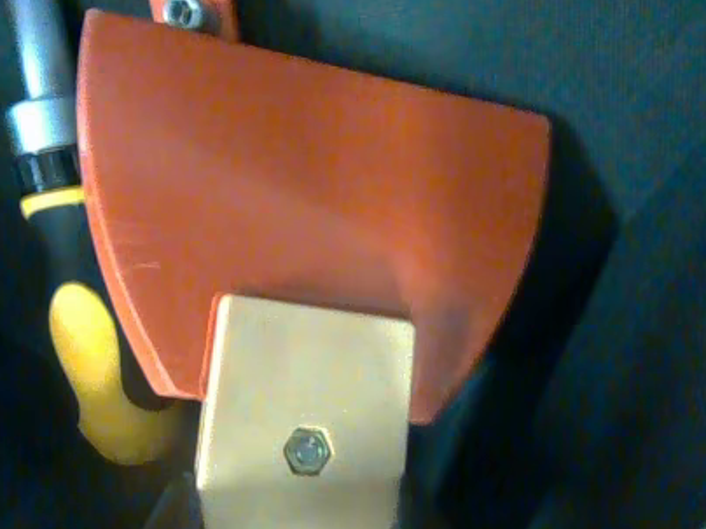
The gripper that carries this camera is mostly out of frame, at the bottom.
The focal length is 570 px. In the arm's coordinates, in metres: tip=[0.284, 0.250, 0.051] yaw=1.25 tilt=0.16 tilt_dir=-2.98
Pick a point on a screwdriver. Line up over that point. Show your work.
Screwdriver: pixel (128, 418)
Spot straight below the gripper: (294, 509)
Error right in the picture: about -0.040 m
Error up in the picture: about 0.000 m
Picture right, in the arm's axes = (cos(yaw), sin(yaw)) = (cos(1.25), sin(1.25)) = (0.315, 0.949)
Picture up, in the arm's axes = (-sin(yaw), cos(yaw)) = (-0.949, 0.315)
Move = error right * picture right + error up * picture up = -0.040 * (0.315, 0.949) + 0.000 * (-0.949, 0.315) = (-0.013, -0.038) m
Goal = tip + move = (0.284, 0.250) + (-0.013, -0.038) = (0.271, 0.212) m
Length of the move = sqrt((-0.013)^2 + (-0.038)^2) = 0.040 m
Lined up before moving (within 0.02 m)? 0.040 >= 0.02, so no
